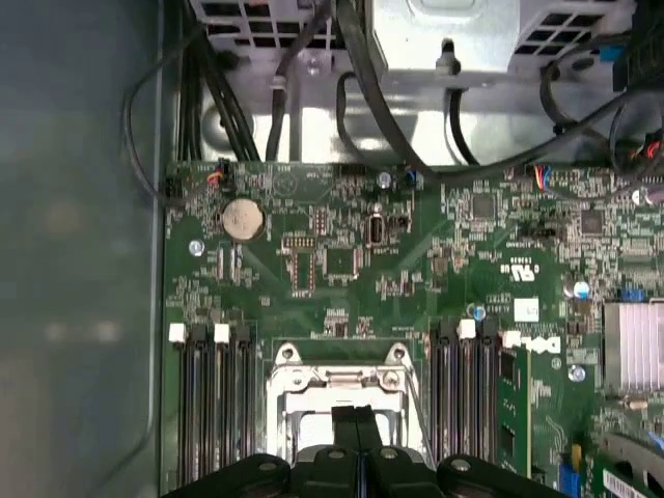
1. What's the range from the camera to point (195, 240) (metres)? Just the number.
0.206
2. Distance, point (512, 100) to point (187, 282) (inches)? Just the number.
7.9
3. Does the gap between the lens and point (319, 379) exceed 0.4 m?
No
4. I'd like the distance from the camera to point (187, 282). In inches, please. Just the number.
8.1
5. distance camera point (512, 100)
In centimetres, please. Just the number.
22.9
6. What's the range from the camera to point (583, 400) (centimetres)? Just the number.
21.1
